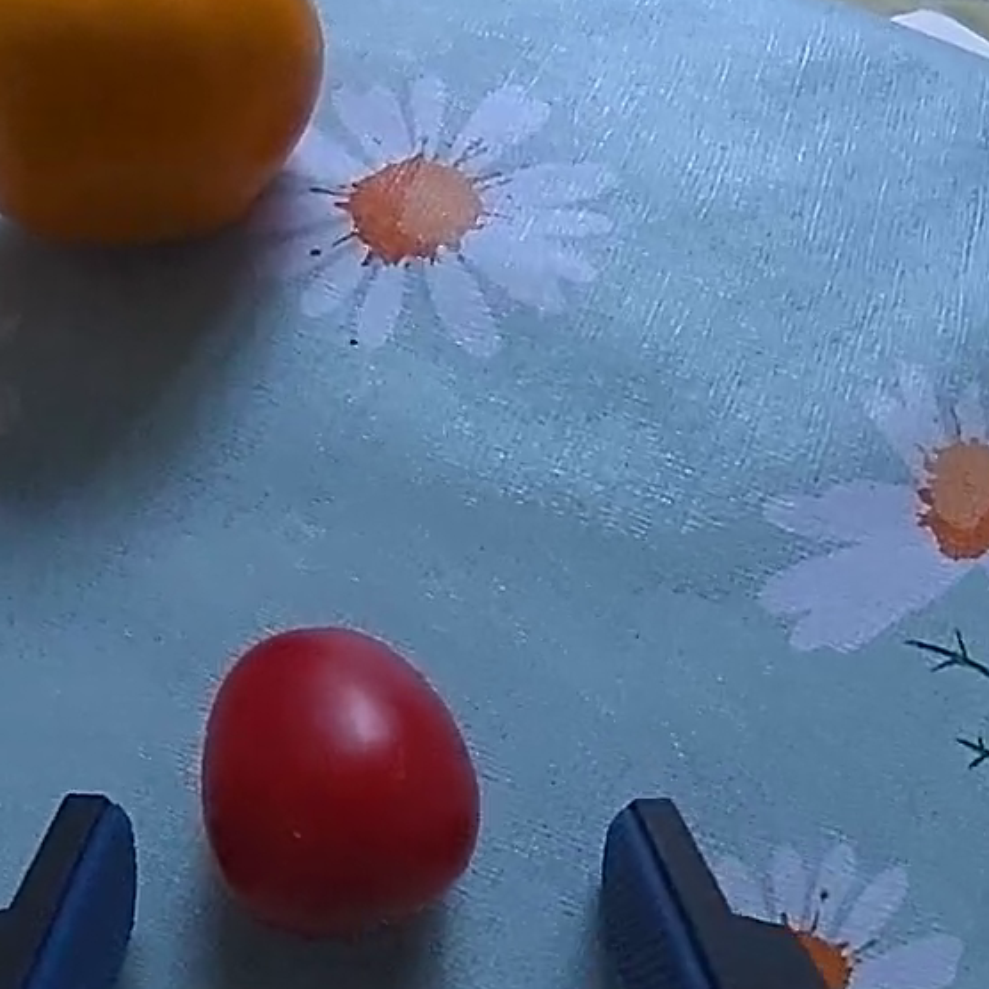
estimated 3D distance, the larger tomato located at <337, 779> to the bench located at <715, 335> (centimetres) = 9.0
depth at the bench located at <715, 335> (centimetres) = 15.3
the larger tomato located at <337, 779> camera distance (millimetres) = 108
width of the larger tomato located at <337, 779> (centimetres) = 2.9
